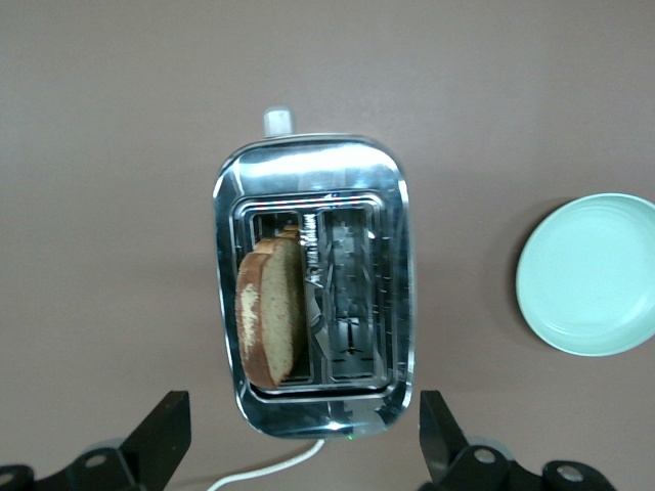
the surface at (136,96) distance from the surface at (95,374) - 36.0 cm
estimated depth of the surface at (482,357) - 50.9 cm
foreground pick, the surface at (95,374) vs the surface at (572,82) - the surface at (572,82)
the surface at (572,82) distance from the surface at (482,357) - 34.6 cm
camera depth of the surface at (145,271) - 49.6 cm
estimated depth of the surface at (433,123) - 46.1 cm
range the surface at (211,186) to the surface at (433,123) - 27.3 cm
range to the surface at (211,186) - 47.6 cm
